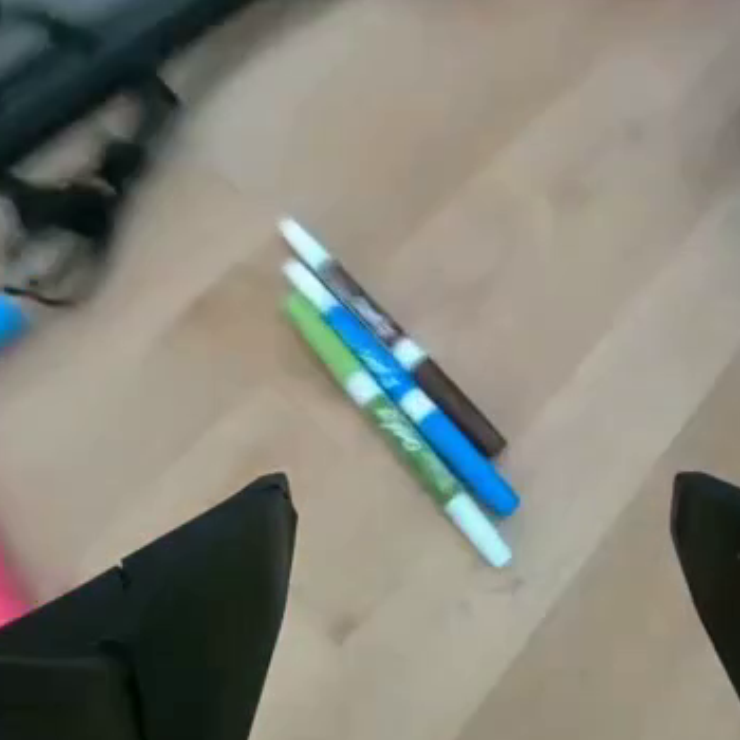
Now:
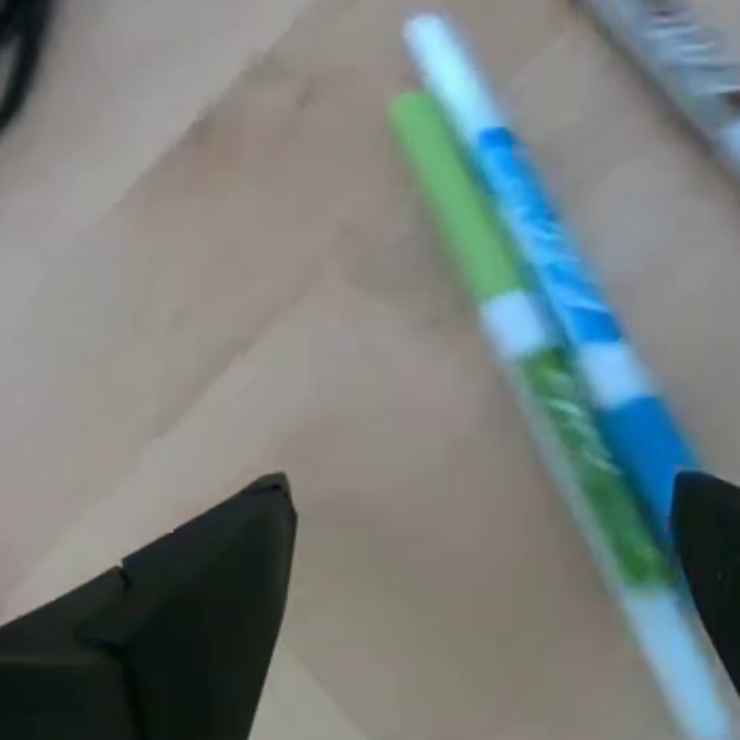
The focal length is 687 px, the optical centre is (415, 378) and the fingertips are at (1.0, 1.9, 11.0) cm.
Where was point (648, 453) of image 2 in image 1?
[439, 437]
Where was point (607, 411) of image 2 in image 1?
[416, 421]
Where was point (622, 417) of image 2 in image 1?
[424, 423]
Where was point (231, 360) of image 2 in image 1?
[215, 421]
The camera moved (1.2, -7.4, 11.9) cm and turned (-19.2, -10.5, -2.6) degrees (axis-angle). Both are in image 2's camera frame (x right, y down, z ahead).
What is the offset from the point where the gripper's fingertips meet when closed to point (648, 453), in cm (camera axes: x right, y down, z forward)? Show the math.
Match in image 1: (439, 437)
Lens distortion: small
Without the rotation = (439, 437) rotated by (19.2, 10.5, 2.6) degrees = (574, 205)
Shift in y = 205 - 453 = -248 px
Pixels from centre = 205 - 378 = -173 px
Depth = (focal length · move down - pixels from centre · move ahead) / shift = (687 · (-7.4) - (-173) · 11.9) / (-248) = (-5083.8 - (-2058.7)) / (-248) = -3025.1 / (-248) = 12.2 cm
Right of the camera = (x - centre x) · depth / focal length = (648 - 415) · 12.2 / 687 = 4.1 cm
Down from the camera = (y - centre y) · depth / focal length = (453 - 378) · 12.2 / 687 = 1.3 cm
From the fingertips = (right, down, depth) - fingertips = (4.1, 1.3, 12.2) - (1.0, 1.9, 11.0) = (3.1, -0.6, 1.2) cm
Is that point where the fingertips would close? maybe
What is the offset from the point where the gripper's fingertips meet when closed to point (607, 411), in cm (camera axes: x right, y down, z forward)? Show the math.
Match in image 1: (416, 421)
Lens distortion: small
Without the rotation = (416, 421) rotated by (19.2, 10.5, 2.6) degrees = (550, 187)
Shift in y = 187 - 411 = -224 px
Pixels from centre = 187 - 378 = -191 px
Depth = (focal length · move down - pixels from centre · move ahead) / shift = (687 · (-7.4) - (-191) · 11.9) / (-224) = (-5083.8 - (-2272.9)) / (-224) = -2810.9 / (-224) = 12.5 cm
Right of the camera = (x - centre x) · depth / focal length = (607 - 415) · 12.5 / 687 = 3.5 cm
Down from the camera = (y - centre y) · depth / focal length = (411 - 378) · 12.5 / 687 = 0.6 cm
From the fingertips = (right, down, depth) - fingertips = (3.5, 0.6, 12.5) - (1.0, 1.9, 11.0) = (2.5, -1.3, 1.5) cm
Is that point where the fingertips would close? no
